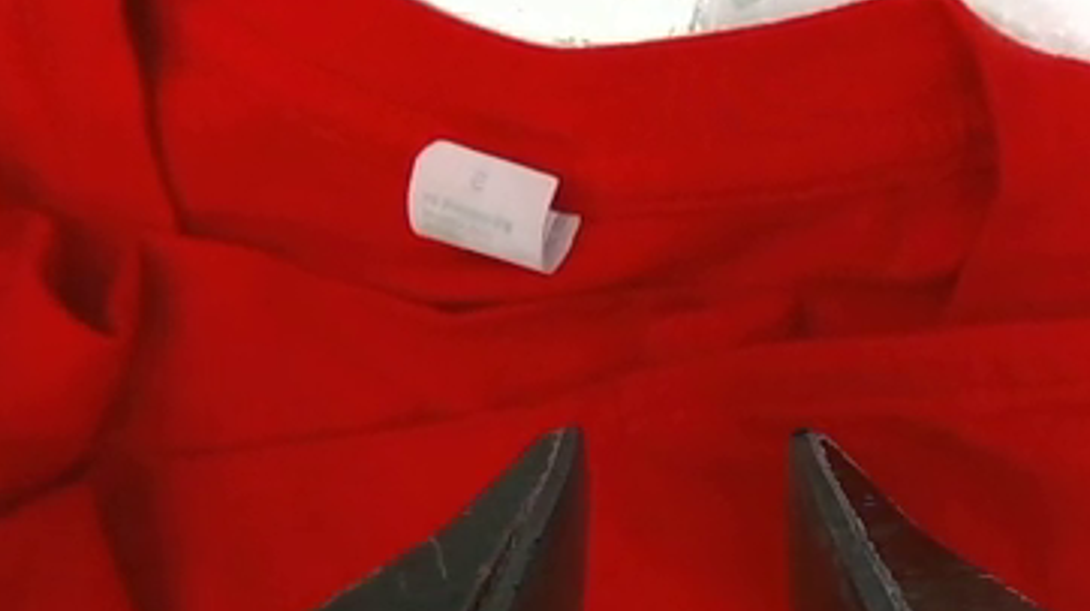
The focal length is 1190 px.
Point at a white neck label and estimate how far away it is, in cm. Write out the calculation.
Position in the image: (477, 203)
Opposite edges: (409, 180), (572, 234)
Apparent size = √((572 - 409)² + (234 - 180)²) = 172 px
Actual size ≈ 2.8 cm
Distance from the camera = focal length · actual size / apparent size = 1190 · 2.8 / 172 = 19.4 cm
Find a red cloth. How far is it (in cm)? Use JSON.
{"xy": [109, 359], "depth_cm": 19.8}
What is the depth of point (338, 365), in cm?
20.1
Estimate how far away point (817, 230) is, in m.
0.179
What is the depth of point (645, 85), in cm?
18.1
